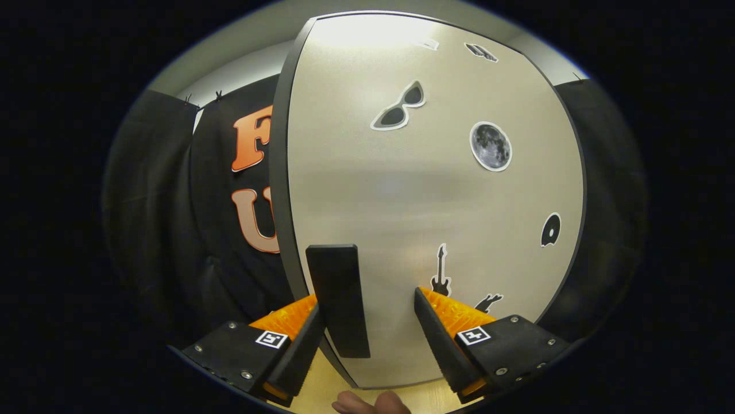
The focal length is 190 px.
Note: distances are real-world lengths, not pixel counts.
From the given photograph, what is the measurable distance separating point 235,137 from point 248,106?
0.183 meters

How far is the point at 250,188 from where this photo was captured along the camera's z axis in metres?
0.605

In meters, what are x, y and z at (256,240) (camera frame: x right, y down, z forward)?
(-0.453, 0.116, 0.628)

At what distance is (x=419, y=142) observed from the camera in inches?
4.88

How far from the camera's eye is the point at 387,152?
123mm

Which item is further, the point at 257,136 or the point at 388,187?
the point at 257,136

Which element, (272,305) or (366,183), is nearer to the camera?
(366,183)

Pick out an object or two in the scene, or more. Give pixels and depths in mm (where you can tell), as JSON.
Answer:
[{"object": "record", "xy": [550, 229]}, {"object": "guitar", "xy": [440, 272]}, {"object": "moon", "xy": [491, 146], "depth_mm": 126}, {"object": "shoe cabinet door", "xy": [402, 190]}, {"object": "square coded marker", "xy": [271, 338], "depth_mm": 63}]

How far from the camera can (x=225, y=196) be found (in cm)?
61.0

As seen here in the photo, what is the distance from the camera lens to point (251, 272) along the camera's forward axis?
2.143ft

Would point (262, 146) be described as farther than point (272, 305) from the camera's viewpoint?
No

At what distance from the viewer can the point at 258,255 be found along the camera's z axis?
0.640 meters

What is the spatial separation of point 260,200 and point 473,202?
68.7 cm

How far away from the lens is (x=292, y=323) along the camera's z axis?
8.9 cm

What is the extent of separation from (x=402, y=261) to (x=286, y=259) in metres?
0.087

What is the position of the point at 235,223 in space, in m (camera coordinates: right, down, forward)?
(-0.568, 0.044, 0.623)

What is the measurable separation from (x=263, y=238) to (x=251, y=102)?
71.4 cm

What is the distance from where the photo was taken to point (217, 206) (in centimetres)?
61.1
